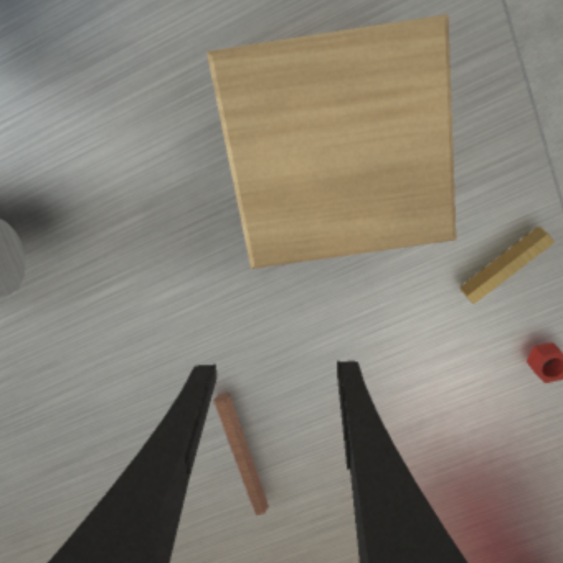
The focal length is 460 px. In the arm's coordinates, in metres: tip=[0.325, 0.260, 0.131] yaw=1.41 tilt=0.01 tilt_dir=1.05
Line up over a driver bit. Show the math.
Driver bit: at (241, 453)
Going straight down, the gripper lands at: (281, 300)
Error right in the image ≈ -0.019 m
Error up in the image ≈ -0.066 m
Image right, in the arm's axes = (cos(yaw), sin(yaw)) = (cos(1.41), sin(1.41)) = (0.160, 0.987)
Image up, in the arm's axes = (-sin(yaw), cos(yaw)) = (-0.987, 0.160)
Move = error right * image right + error up * image up = -0.019 * (0.160, 0.987) + (-0.066) * (-0.987, 0.160) = (0.062, -0.029) m
New position = tip + move = (0.325, 0.260) + (0.062, -0.029) = (0.387, 0.231) m
Distance to move = sqrt(0.062^2 + (-0.029)^2) = 0.068 m
Already lined up (within 0.02 m)? 0.068 >= 0.02, so no
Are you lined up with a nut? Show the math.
Nut: at (552, 369)
Going straight down, the gripper lands at: (281, 300)
Error right in the image ≈ 0.105 m
Error up in the image ≈ -0.034 m
Image right, in the arm's axes = (cos(yaw), sin(yaw)) = (cos(1.41), sin(1.41)) = (0.160, 0.987)
Image up, in the arm's axes = (-sin(yaw), cos(yaw)) = (-0.987, 0.160)
Move = error right * image right + error up * image up = 0.105 * (0.160, 0.987) + (-0.034) * (-0.987, 0.160) = (0.050, 0.098) m
New position = tip + move = (0.325, 0.260) + (0.050, 0.098) = (0.375, 0.358) m
Distance to move = sqrt(0.050^2 + 0.098^2) = 0.110 m
Lined up (within 0.02 m)? 0.110 >= 0.02, so no
